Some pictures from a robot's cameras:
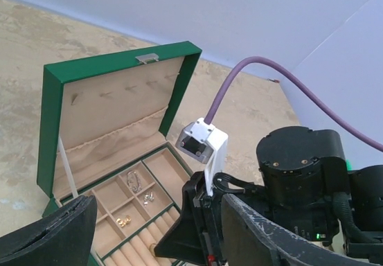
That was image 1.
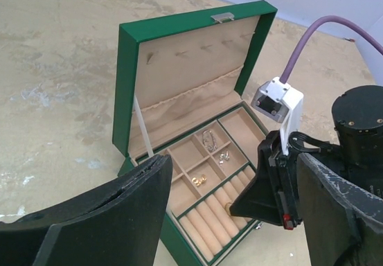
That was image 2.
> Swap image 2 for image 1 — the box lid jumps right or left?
Left
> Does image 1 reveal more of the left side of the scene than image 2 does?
No
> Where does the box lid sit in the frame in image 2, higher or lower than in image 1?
Higher
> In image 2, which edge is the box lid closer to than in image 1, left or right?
Right
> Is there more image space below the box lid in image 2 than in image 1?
Yes
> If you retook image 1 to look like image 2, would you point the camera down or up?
Down
